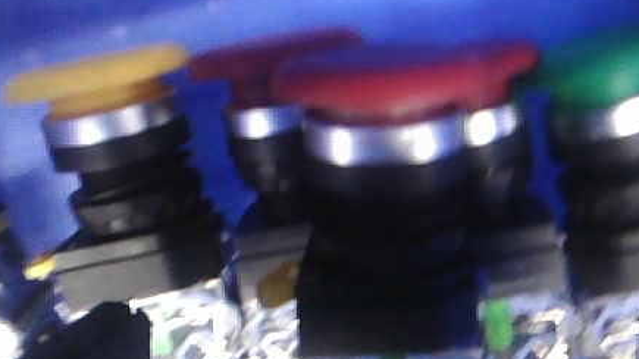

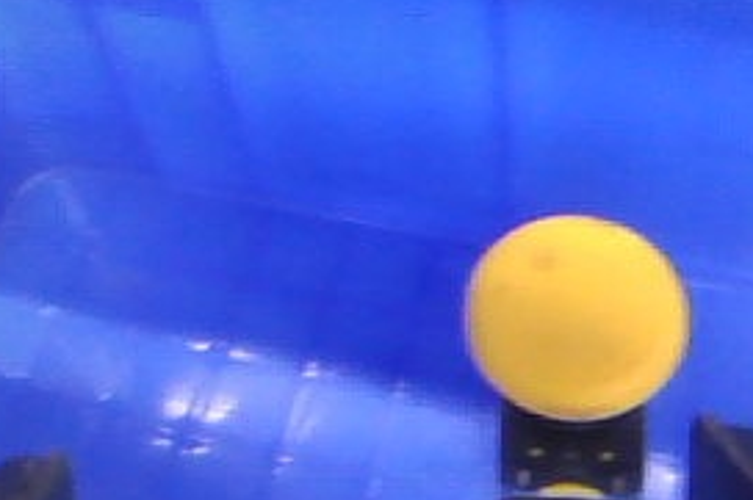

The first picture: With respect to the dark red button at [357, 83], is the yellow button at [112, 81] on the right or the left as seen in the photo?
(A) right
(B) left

(B)

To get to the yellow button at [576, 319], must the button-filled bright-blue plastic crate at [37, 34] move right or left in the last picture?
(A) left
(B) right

(B)

